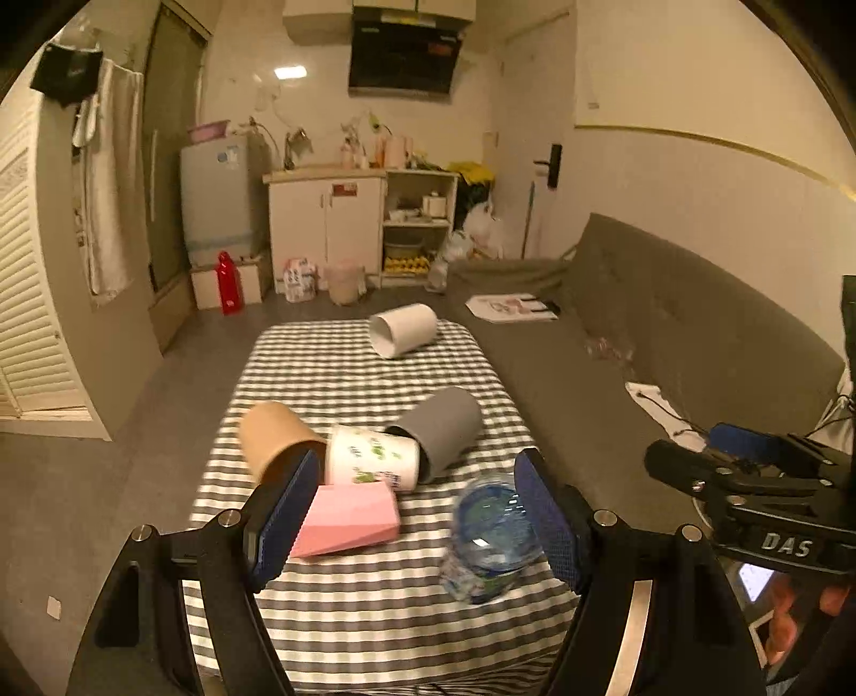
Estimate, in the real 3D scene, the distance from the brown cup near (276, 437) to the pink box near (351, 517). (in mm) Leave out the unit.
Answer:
95
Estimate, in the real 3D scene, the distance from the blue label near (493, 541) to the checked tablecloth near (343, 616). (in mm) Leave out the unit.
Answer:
143
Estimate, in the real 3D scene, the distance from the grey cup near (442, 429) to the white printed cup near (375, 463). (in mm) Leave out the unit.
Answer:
75
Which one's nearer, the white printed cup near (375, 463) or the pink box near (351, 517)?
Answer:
pink box
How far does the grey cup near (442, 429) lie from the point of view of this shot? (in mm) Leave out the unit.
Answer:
320
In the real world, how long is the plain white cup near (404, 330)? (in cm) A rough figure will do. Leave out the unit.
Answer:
12
